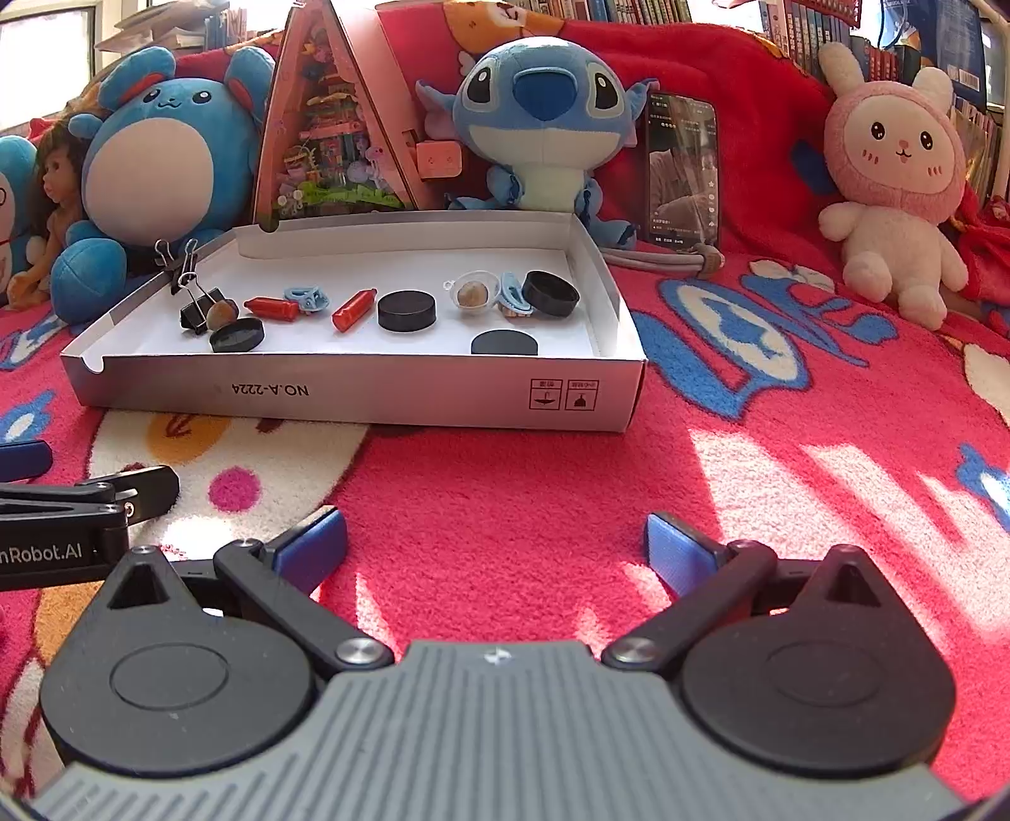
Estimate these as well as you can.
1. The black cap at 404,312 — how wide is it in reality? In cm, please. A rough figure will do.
Around 3 centimetres
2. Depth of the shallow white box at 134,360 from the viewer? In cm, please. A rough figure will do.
Around 17 centimetres
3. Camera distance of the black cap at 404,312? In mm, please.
Around 253 millimetres
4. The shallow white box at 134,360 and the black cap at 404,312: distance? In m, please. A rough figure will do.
Around 0.15 metres
